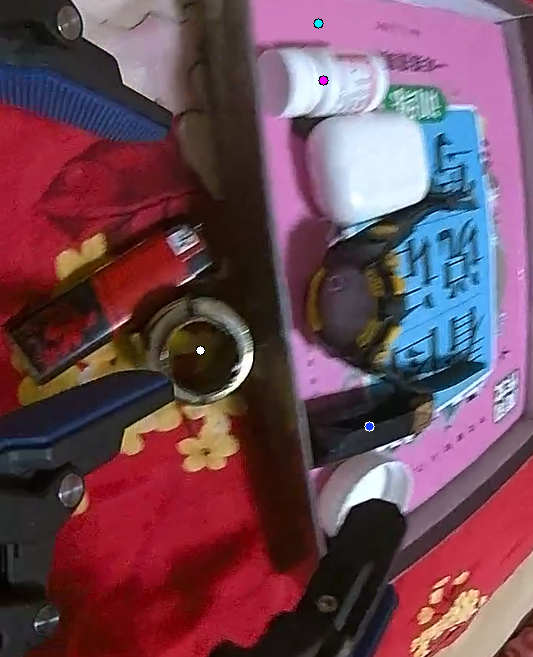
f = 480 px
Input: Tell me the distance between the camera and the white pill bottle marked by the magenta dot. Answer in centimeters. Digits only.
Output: 14.6
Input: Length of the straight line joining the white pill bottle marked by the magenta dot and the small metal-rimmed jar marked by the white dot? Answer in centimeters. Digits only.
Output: 10.2
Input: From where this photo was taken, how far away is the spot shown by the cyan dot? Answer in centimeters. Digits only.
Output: 16.6
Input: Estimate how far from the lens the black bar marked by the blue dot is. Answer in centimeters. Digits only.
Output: 19.4
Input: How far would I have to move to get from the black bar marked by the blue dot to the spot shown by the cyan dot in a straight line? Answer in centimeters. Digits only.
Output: 17.2
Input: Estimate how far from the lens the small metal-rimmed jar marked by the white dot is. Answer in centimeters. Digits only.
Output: 15.6
